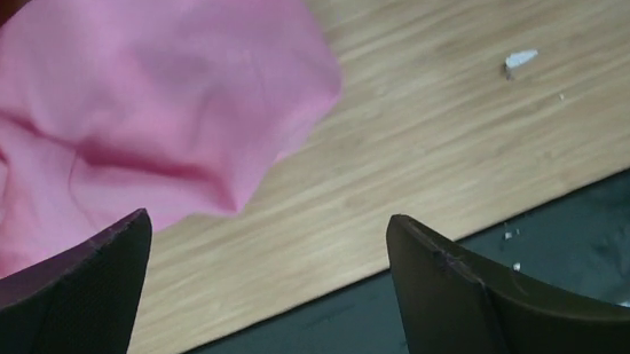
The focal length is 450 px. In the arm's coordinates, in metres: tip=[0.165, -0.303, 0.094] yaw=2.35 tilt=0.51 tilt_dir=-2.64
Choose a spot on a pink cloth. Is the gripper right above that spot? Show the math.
Pink cloth: at (165, 70)
Spot straight below the gripper: (254, 160)
Error right in the picture ≈ -0.038 m
Error up in the picture ≈ 0.037 m
Picture right, in the arm's axes = (cos(yaw), sin(yaw)) = (cos(2.35), sin(2.35)) = (-0.703, 0.711)
Picture up, in the arm's axes = (-sin(yaw), cos(yaw)) = (-0.711, -0.703)
Move = error right * picture right + error up * picture up = -0.038 * (-0.703, 0.711) + 0.037 * (-0.711, -0.703) = (0.000, -0.053) m
Target = tip + move = (0.165, -0.303) + (0.000, -0.053) = (0.165, -0.356) m
Length of the move = sqrt(0.000^2 + (-0.053)^2) = 0.053 m
Lined up (within 0.02 m)? 0.053 >= 0.02, so no
